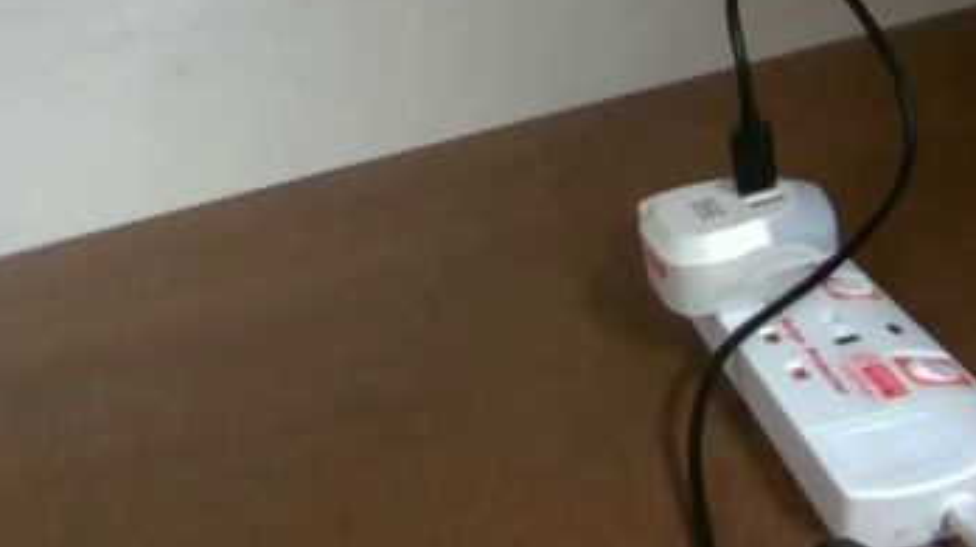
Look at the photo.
The side of the image the white adapter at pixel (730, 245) must move toward to reach the power strip is the right.
Considering only the image's vertical axis, the way the white adapter lies from the power strip is up.
